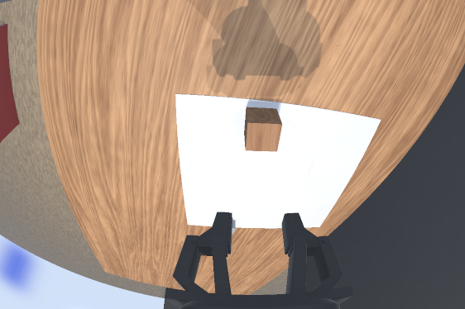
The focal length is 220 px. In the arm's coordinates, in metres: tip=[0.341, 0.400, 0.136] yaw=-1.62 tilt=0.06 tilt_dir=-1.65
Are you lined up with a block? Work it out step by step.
Block: at (261, 129)
Spot straight below the gripper: (248, 130)
Offset right in the picture ≈ 0.014 m
Offset up in the picture ≈ 0.002 m
Picture right, in the arm's axes = (cos(yaw), sin(yaw)) = (cos(-1.62), sin(-1.62)) = (-0.049, -0.999)
Picture up, in the arm's axes = (-sin(yaw), cos(yaw)) = (0.999, -0.049)
Move = offset right × picture right + offset up × picture up = 0.014 × (-0.049, -0.999) + 0.002 × (0.999, -0.049) = (0.001, -0.014) m
Goal = tip + move = (0.341, 0.400) + (0.001, -0.014) = (0.342, 0.386) m
Distance to move = √(0.001² + (-0.014)²) = 0.014 m
Lined up (within 0.02 m)? 0.014 < 0.02, so yes
